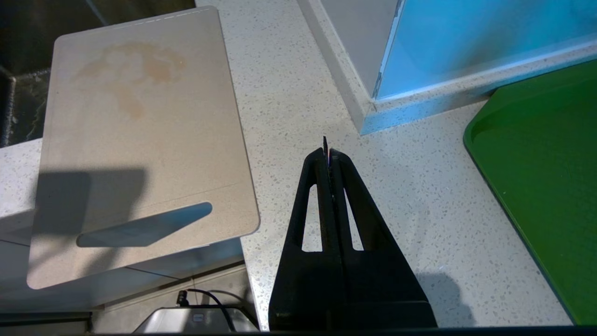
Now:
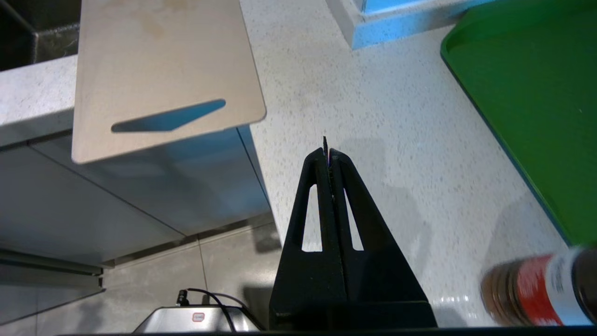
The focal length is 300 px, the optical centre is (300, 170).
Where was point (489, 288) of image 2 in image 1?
out of view
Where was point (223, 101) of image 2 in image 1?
[209, 207]
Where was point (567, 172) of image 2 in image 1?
out of view
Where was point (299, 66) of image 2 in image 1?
[299, 158]
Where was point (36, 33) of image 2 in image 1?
[14, 78]
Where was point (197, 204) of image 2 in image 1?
[190, 257]
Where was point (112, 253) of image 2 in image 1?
[102, 298]
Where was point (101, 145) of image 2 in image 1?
[63, 267]
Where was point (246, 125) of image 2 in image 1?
[236, 237]
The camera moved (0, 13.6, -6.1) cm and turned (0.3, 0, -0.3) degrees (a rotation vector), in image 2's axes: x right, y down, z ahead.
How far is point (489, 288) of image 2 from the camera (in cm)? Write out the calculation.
Same point in image 1: out of view, so can't triangulate
Estimated depth ≈ 28.6 cm
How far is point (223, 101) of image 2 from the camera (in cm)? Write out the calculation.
Same point in image 1: (209, 207)
Lens distortion: small
Corrected for the turn = (209, 207) rotated by (-0.3, 0, 0.3) degrees = (209, 208)
Disparity in y = 208 - 101 = 107 px
Pixels from centre = 208 - 170 = 38 px
Depth = (focal length × move down - pixels from centre × move ahead) / disparity = (300 × 13.6 - 38 × (-6.1)) / 107 = (4080 - (-231.8)) / 107 = 4311.8 / 107 = 40.3 cm
